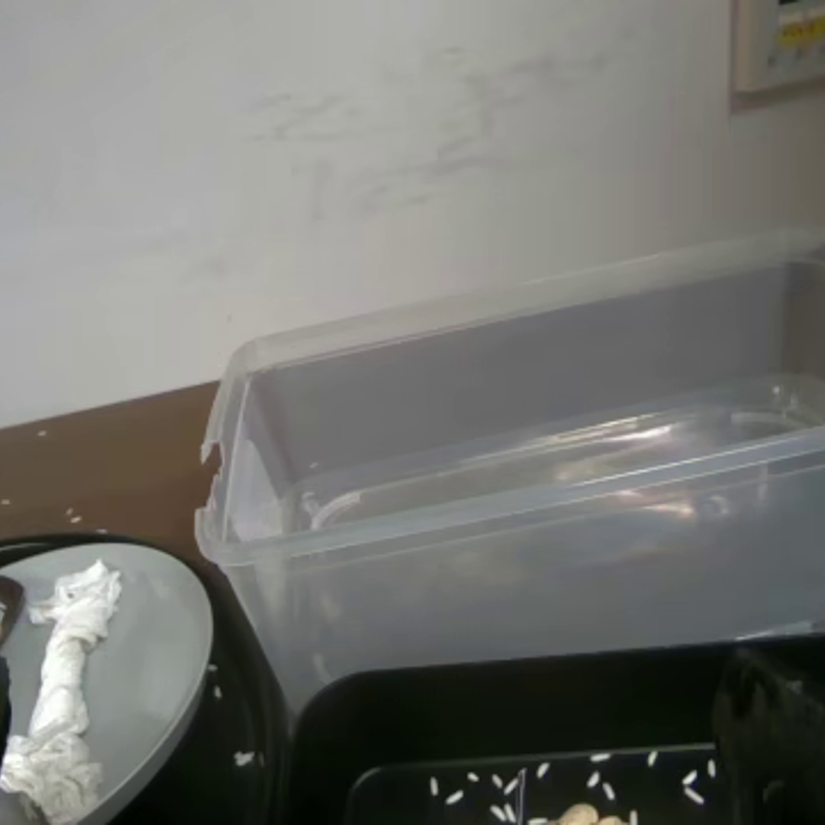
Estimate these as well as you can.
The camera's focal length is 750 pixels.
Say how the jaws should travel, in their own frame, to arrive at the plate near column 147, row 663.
Left 0.101 metres, down 0.186 metres and forward 0.199 metres.
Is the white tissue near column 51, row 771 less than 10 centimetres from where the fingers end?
No.
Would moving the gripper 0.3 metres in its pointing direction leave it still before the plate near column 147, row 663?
No.
